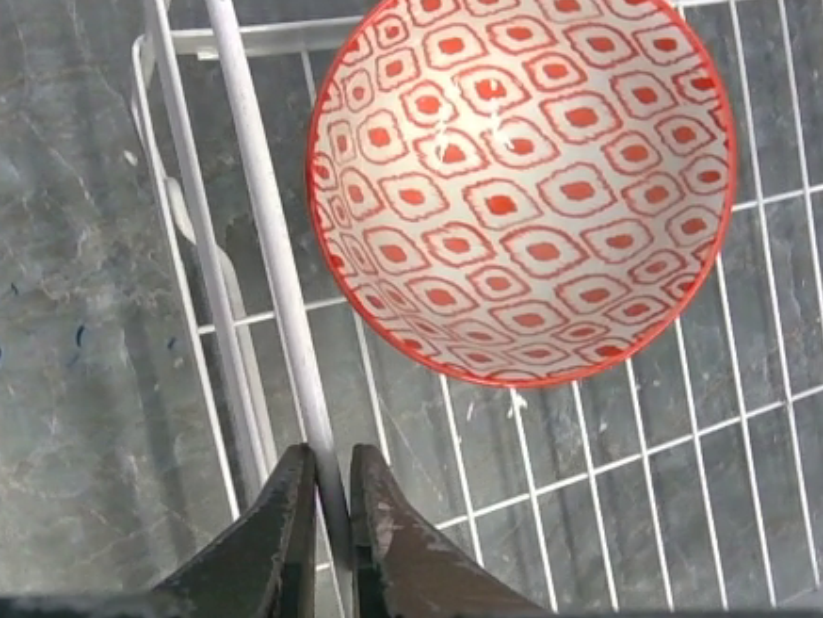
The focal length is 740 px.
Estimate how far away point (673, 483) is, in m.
0.345
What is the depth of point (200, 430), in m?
0.272
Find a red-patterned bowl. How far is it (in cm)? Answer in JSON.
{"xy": [524, 134], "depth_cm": 21.2}
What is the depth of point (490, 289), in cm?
21.5
